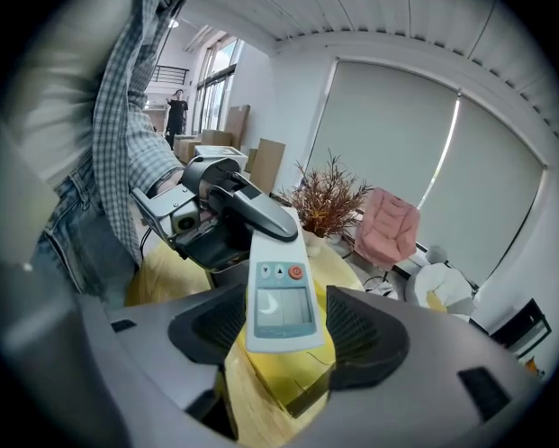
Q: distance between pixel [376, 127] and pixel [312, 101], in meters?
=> 0.963 m
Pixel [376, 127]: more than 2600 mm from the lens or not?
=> no
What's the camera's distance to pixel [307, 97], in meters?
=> 1.557 m
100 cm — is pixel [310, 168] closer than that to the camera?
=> no
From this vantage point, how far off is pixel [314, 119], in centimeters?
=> 166.1 cm
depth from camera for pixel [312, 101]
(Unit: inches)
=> 60.5 in
